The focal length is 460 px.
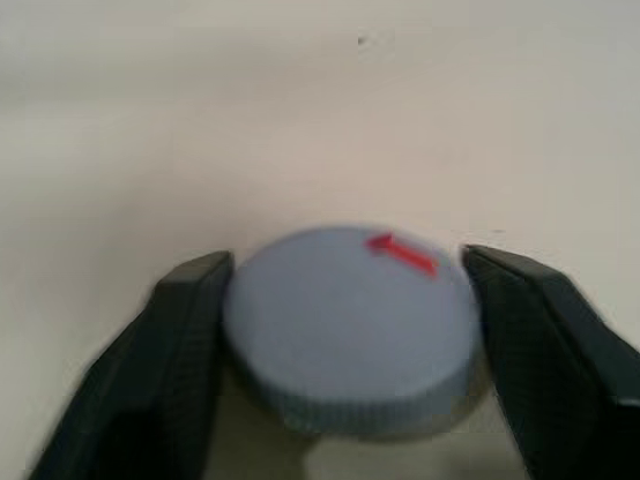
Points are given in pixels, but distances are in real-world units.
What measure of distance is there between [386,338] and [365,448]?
0.03 meters

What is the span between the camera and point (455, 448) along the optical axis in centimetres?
8.8

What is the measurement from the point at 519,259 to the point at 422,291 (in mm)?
20

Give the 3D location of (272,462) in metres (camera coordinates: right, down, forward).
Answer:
(-0.009, 0.042, 0.086)

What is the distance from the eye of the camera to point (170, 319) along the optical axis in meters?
0.07

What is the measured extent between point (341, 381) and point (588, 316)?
38 millimetres

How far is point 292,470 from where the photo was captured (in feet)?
0.28

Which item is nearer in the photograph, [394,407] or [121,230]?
[394,407]

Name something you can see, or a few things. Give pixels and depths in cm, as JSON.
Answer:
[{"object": "lid", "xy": [350, 324], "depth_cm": 7.9}]

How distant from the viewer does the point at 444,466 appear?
8.6cm

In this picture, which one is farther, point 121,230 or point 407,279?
point 121,230

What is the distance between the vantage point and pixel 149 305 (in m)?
0.07

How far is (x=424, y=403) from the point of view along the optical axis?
7.4cm

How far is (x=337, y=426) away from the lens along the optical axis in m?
0.07

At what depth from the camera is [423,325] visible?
8.0 cm

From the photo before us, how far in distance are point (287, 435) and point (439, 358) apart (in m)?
0.04

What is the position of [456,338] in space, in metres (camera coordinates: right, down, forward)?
(0.024, 0.017, 0.080)
